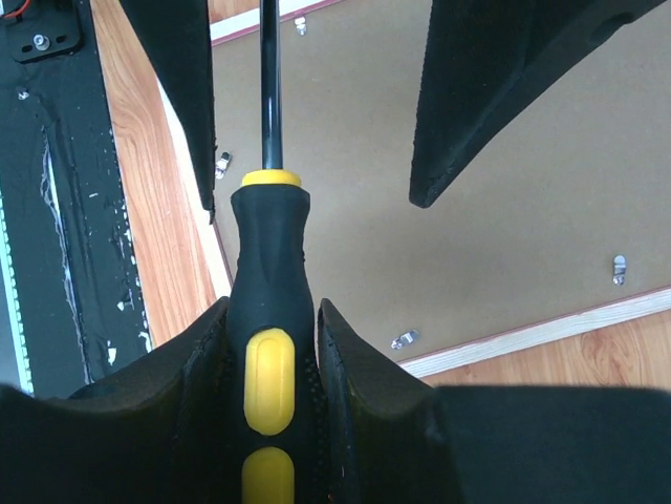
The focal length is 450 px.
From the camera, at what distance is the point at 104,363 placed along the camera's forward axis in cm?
38.4

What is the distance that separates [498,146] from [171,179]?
0.279 meters

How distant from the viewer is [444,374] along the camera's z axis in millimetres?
377

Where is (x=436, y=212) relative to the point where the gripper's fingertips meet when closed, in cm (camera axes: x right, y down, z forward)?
(10.1, -5.1, 22.9)

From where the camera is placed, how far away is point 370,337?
377 mm

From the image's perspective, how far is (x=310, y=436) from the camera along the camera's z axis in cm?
10.2

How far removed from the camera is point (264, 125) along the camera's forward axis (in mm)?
127

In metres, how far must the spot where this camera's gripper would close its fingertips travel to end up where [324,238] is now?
0.234

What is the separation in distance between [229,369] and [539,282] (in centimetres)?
32.3

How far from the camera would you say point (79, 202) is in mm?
392

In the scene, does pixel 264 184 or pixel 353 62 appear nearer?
pixel 264 184

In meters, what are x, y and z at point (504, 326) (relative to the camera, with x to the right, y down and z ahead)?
(0.133, 0.059, 0.372)

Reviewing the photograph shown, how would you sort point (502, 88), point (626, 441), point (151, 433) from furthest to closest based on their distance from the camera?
point (502, 88)
point (151, 433)
point (626, 441)

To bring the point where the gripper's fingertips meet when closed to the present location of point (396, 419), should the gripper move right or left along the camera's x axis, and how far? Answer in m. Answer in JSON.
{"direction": "right", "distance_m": 0.026}

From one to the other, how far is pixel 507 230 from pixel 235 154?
0.234 meters

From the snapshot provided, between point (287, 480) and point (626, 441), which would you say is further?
point (287, 480)

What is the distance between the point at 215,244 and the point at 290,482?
309 millimetres

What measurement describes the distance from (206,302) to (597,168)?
338 millimetres

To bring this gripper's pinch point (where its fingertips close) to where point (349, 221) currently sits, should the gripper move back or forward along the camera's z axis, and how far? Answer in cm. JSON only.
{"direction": "forward", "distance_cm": 23.1}

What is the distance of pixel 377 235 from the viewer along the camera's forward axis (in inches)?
14.89

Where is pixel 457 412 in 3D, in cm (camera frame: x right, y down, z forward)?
(0.9, 1.2, 3.4)

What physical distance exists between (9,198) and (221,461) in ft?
1.357

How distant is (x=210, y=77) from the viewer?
103mm

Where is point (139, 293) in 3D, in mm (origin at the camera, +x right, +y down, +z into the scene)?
(-175, 37, 388)

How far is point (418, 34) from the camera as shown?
1.265 feet

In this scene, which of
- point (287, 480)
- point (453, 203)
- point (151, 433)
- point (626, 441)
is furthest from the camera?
point (453, 203)

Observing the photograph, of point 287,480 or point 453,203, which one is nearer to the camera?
point 287,480
